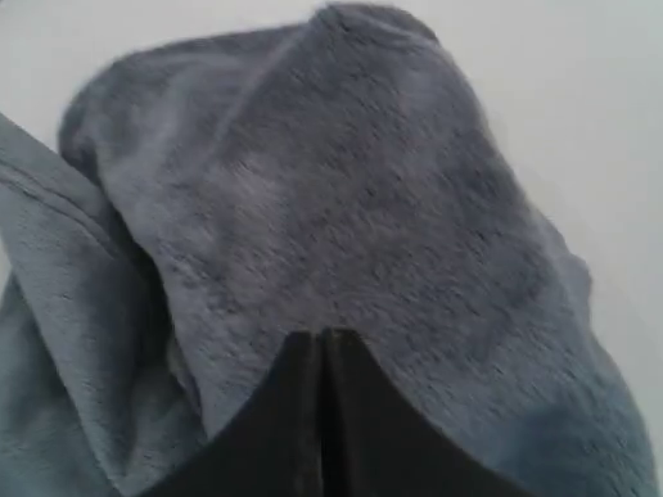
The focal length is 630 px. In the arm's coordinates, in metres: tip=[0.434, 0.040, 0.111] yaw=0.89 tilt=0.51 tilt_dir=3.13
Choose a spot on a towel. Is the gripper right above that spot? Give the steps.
Towel: pixel (246, 189)
Where the gripper would land: (436, 326)
Error right in the image ≈ -0.042 m
Error up in the image ≈ 0.047 m
Image right, in the arm's axes = (cos(yaw), sin(yaw)) = (cos(0.89), sin(0.89)) = (0.629, 0.777)
Image up, in the arm's axes = (-sin(yaw), cos(yaw)) = (-0.777, 0.629)
Move = error right × image right + error up × image up = -0.042 × (0.629, 0.777) + 0.047 × (-0.777, 0.629) = (-0.063, -0.003) m
Target = tip + move = (0.434, 0.040) + (-0.063, -0.003) = (0.371, 0.037) m
Length of the move = √((-0.063)² + (-0.003)²) = 0.063 m
Lined up (within 0.02 m)? 0.063 ≥ 0.02, so no
